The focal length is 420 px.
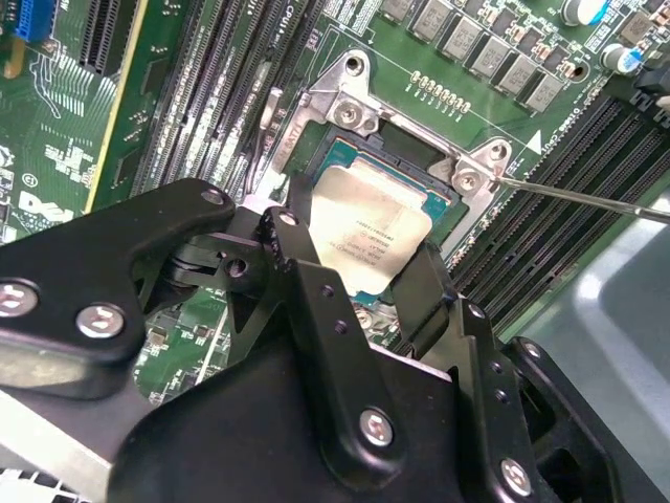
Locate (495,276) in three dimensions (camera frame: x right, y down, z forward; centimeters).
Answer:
(6.5, 1.1, 16.7)

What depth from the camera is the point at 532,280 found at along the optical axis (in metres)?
0.167

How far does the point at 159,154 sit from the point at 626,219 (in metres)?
0.172

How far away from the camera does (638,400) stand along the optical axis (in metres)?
0.131

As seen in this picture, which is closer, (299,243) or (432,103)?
(299,243)

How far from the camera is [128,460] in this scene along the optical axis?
0.168 ft

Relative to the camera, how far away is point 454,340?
0.350 feet

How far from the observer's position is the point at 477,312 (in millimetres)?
119

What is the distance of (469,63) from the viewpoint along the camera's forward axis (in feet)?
0.400

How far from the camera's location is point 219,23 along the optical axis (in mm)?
120

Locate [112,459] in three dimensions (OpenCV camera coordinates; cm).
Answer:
(-2.9, 2.8, 5.4)

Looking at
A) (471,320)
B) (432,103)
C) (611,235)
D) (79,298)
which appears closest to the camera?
(79,298)

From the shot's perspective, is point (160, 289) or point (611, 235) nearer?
point (160, 289)

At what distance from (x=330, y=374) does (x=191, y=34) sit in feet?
0.353

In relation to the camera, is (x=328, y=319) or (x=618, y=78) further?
(x=618, y=78)

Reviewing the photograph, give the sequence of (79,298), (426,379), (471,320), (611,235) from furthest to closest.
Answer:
(611,235) > (471,320) > (426,379) > (79,298)

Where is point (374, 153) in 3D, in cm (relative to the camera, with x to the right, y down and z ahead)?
(1.4, -3.2, 13.8)

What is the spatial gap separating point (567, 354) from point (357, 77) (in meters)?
0.130

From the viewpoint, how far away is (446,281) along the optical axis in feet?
0.434

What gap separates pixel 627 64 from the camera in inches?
4.70

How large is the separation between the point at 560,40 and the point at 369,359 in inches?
4.51

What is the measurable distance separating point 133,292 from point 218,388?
0.069 ft

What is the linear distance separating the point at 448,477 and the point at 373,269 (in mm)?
89
